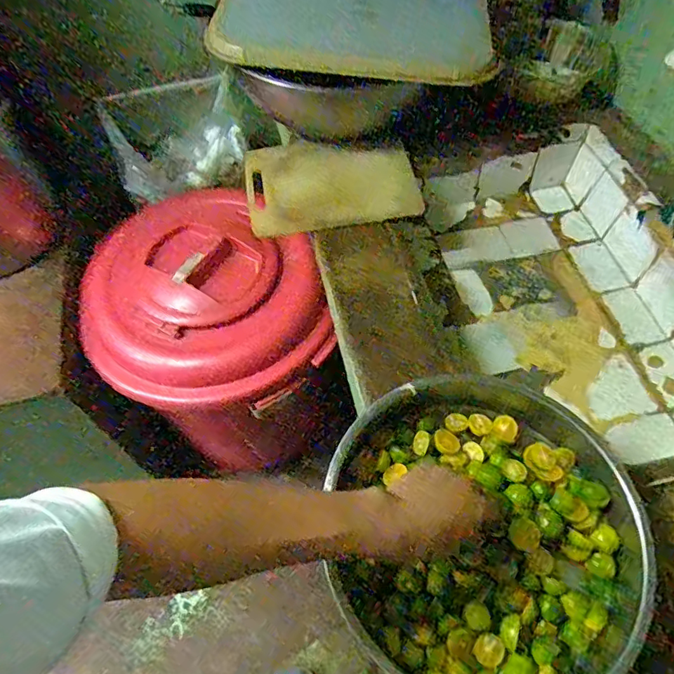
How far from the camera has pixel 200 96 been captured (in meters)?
1.051

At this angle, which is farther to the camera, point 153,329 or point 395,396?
point 153,329

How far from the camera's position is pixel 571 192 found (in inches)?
37.95

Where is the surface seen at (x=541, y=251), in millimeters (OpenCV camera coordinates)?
(380, -159, 936)

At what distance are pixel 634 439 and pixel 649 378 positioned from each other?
0.115m

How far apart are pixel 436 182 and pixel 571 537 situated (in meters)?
0.662

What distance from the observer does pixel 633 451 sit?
713 mm

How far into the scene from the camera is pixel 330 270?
80.0 cm

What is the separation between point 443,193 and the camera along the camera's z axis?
3.140 feet

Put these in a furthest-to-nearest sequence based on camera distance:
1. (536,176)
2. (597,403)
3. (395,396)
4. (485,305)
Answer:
1. (536,176)
2. (485,305)
3. (597,403)
4. (395,396)

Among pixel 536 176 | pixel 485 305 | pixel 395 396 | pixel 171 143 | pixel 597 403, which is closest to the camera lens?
pixel 395 396

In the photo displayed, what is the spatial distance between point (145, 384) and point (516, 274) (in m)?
0.705

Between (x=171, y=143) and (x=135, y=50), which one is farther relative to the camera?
(x=171, y=143)

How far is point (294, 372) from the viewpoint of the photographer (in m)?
0.972

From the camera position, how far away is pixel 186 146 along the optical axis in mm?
1129

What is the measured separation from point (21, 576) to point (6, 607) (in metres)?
0.015

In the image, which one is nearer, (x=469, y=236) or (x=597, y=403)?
(x=597, y=403)

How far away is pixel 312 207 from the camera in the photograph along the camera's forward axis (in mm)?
929

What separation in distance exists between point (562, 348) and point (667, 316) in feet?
0.595

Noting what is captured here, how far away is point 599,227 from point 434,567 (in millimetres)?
716

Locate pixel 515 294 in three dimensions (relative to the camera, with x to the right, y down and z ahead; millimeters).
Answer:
(313, -74, 885)

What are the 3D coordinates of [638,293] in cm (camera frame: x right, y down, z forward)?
(51.1, -7.4, 85.5)

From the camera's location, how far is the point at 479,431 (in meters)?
0.607
